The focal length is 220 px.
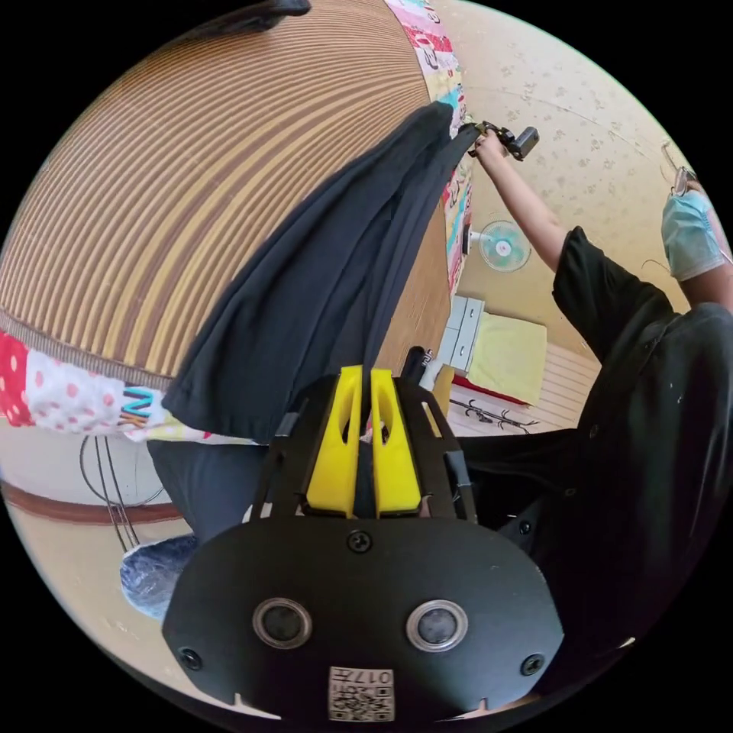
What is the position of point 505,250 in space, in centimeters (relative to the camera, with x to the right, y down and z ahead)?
(106.0, -96.8, 131.9)

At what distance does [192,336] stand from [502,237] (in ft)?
6.336

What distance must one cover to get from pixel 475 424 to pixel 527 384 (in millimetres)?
954

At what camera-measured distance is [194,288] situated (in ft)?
0.546

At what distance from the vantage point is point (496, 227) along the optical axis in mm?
1258

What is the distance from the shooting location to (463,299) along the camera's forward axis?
9.048 feet

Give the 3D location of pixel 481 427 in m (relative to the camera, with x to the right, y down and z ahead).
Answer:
(1.599, 0.767, 2.803)

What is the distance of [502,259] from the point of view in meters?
1.391

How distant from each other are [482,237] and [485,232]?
2.12 inches

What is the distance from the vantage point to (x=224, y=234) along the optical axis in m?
0.171

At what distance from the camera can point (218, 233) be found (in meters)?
0.165

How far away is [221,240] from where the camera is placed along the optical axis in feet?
0.562

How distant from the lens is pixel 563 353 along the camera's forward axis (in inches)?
107.59

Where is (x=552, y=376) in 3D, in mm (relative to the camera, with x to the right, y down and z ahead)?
(2934, 34, 2729)

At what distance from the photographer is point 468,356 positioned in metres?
2.597
